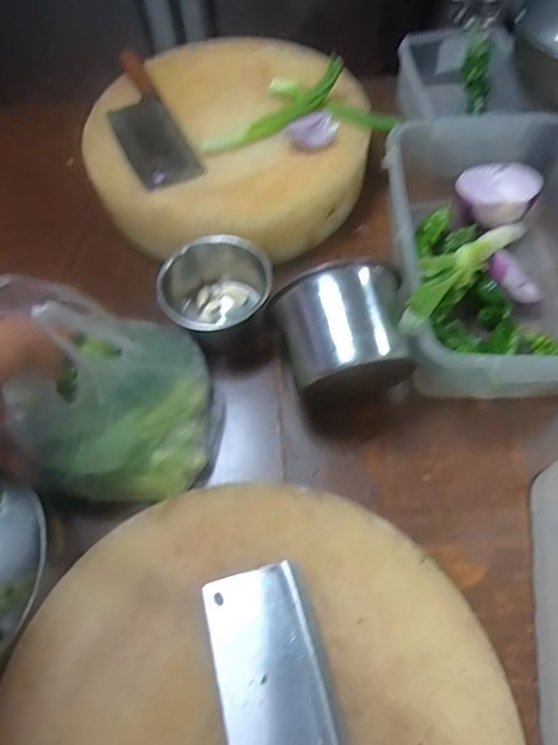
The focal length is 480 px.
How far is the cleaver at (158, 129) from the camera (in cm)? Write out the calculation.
Endpoints: (123, 51), (197, 177)
True size ≈ 20.4 cm
Size in the image = √((197 − 123)² + (177 − 51)²) = 146 px
Distance from the camera = focal length × true size ÷ size in the image = 480 × 20.4 ÷ 146 = 67.1 cm
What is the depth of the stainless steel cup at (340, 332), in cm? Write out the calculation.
Endpoints: (275, 341), (402, 310)
True size ≈ 14.4 cm
Size in the image = √((402 − 275)² + (341 − 310)²) = 131 px
Distance from the camera = focal length × true size ÷ size in the image = 480 × 14.4 ÷ 131 = 52.8 cm
